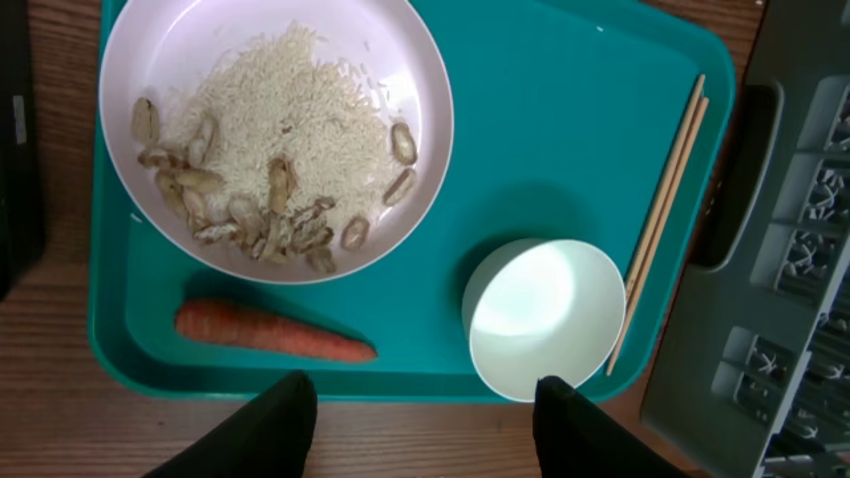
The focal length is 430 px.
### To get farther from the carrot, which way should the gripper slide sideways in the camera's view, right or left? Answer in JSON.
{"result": "right"}

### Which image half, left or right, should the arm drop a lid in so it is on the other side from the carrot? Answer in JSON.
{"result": "right"}

